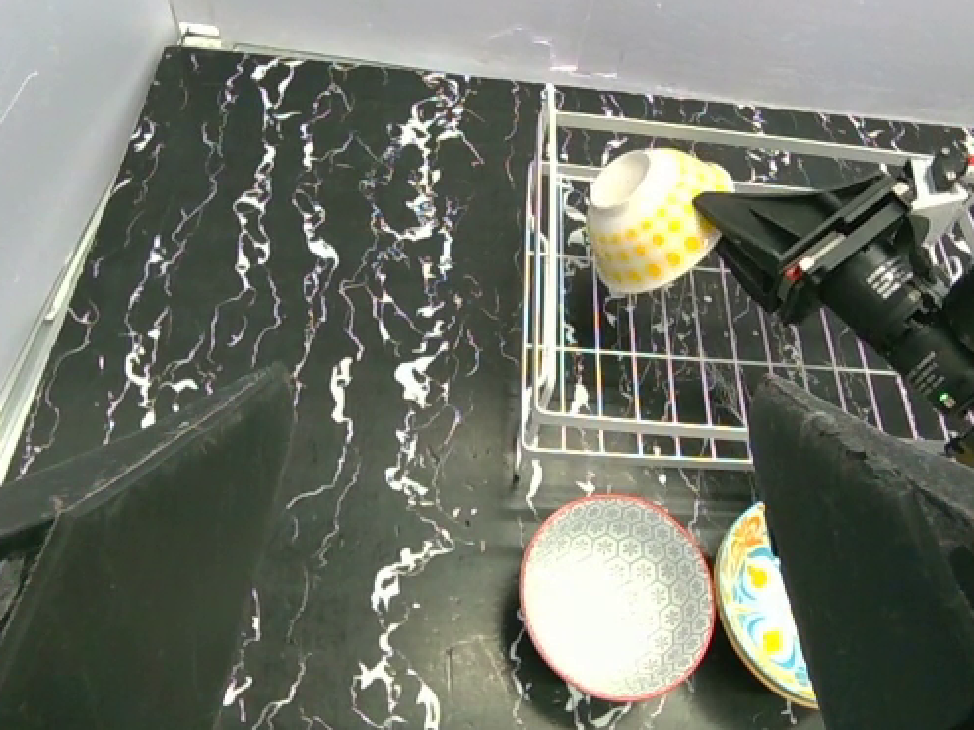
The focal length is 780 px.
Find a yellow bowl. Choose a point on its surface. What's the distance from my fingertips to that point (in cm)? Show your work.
Where the fingertips would meet: pixel (518, 384), depth ≈ 14.9 cm
Yellow bowl: pixel (649, 235), depth ≈ 52.5 cm
Forward = object depth − fingertip depth = 52.5 − 14.9 = 37.6 cm
Right of the fingertips ≈ 8.4 cm
Down from the fingertips ≈ -5.3 cm
Straight-line distance = √(forward² + right² + down²) = √(37.6² + 8.4² + (-5.3)²) = 38.9 cm
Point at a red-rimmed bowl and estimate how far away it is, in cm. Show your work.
Location: (618, 604)
Edge pixels: (618, 496), (618, 701)
Size in the image = 701 − 496 = 205 px
True size ≈ 11.6 cm
Depth = focal length × true size ÷ size in the image = 780 × 11.6 ÷ 205 = 44.1 cm
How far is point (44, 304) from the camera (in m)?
0.580
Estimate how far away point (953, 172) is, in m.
0.500
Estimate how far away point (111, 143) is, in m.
0.650
